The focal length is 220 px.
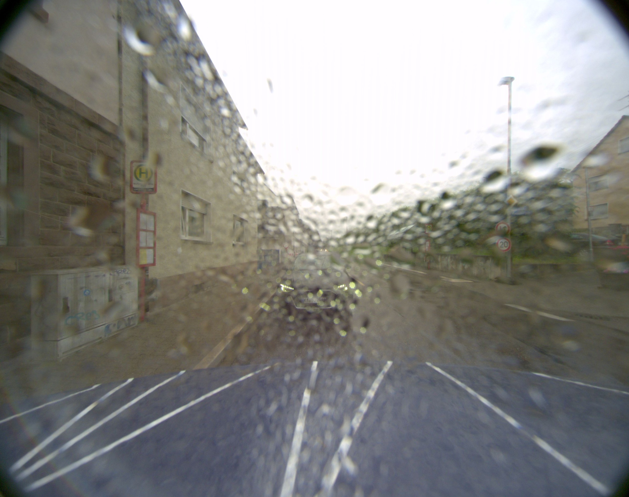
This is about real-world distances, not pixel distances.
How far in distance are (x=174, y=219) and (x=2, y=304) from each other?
350cm

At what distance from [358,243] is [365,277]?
119ft

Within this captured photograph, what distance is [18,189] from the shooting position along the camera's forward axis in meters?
2.73

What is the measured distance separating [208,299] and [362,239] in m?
40.5

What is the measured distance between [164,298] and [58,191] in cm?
292

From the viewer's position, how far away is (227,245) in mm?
9200

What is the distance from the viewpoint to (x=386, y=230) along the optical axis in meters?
28.4

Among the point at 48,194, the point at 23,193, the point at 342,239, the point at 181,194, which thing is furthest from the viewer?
the point at 342,239

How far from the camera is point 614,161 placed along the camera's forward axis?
19.4m

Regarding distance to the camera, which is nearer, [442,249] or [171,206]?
[171,206]

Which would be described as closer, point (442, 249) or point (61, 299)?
point (61, 299)

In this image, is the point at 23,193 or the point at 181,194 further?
the point at 181,194

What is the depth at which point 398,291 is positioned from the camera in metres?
8.48

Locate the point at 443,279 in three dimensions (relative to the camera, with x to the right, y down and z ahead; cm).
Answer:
(620, 140, 1074)

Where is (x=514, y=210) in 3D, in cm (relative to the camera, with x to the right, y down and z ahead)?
(923, -188, 1026)

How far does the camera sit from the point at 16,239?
2714mm

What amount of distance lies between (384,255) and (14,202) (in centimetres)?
2446

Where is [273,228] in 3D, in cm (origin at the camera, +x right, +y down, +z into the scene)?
(-556, -288, 2908)

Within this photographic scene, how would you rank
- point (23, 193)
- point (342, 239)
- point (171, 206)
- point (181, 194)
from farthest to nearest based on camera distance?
point (342, 239), point (181, 194), point (171, 206), point (23, 193)

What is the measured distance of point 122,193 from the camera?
417 cm

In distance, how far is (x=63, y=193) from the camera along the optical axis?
3.23 metres

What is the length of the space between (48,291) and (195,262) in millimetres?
4074

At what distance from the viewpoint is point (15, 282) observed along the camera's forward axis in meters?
2.64
